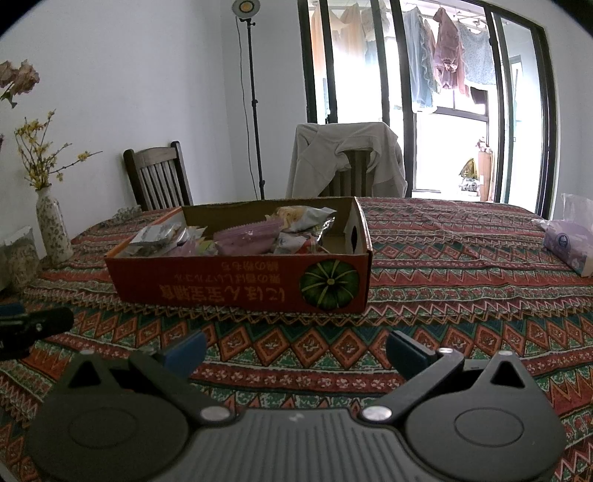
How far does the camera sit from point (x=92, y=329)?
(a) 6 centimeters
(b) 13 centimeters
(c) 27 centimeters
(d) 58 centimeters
c

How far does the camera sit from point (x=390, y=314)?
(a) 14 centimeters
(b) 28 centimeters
b

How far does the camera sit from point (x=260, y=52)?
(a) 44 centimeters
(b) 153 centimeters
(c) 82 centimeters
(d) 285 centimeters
b

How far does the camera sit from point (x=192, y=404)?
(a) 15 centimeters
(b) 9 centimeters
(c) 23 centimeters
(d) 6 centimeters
d

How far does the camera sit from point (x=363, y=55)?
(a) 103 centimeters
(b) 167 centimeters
b

